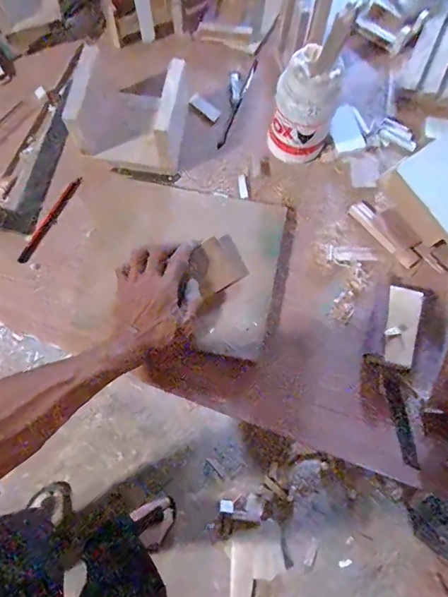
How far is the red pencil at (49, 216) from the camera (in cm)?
54.0
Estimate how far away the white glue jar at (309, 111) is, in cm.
51.7
